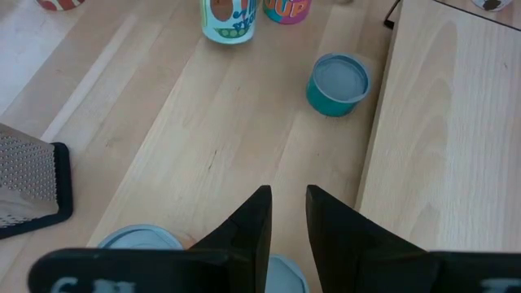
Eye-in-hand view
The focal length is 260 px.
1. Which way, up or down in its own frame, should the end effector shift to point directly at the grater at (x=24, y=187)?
Move the gripper down.
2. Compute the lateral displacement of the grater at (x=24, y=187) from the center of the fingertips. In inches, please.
7.6 in left, approximately.
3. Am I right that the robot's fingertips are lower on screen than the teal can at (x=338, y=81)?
Yes.
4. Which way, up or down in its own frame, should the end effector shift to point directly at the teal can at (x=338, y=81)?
Move up.
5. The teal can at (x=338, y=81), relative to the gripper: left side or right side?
From what I can see, right.
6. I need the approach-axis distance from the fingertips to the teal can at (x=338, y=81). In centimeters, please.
The teal can at (x=338, y=81) is 19.9 cm ahead.
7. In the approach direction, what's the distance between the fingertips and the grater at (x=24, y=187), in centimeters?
Something like 8.1 cm.
